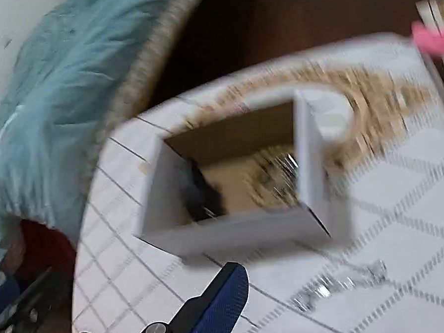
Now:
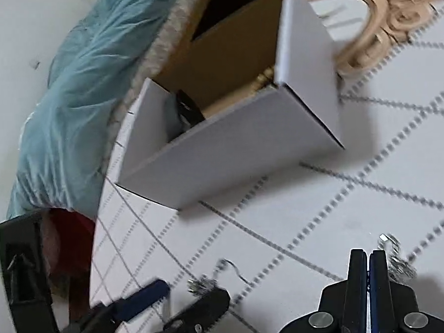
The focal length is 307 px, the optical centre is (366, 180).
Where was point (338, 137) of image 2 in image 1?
[328, 230]
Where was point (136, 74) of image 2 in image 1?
[116, 95]
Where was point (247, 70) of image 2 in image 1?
[247, 147]
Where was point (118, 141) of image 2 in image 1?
[105, 171]
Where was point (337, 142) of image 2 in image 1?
[327, 234]
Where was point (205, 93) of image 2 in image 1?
[207, 155]
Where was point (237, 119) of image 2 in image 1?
[264, 217]
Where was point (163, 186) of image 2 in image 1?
[179, 243]
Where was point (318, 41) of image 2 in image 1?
[315, 148]
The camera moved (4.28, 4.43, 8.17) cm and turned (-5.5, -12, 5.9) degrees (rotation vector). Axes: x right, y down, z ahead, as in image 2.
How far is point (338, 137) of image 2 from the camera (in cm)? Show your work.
Same point in image 1: (328, 230)
Lens distortion: small
With the camera's turn undone = (328, 230) rotated by (5.5, 12, -5.9) degrees = (396, 200)
Shift in y = 200 − 137 = 63 px
Pixels from centre = 200 − 180 = 20 px
Depth = (focal length × move down − pixels from centre × move ahead) / shift = (307 × 4.43 − 20 × 8.17) / 63 = (1360.01 − 163.4) / 63 = 1196.61 / 63 = 19.0 cm
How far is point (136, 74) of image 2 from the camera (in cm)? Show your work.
Same point in image 1: (116, 95)
Lens distortion: too large to triangulate
Depth ≈ 49.3 cm
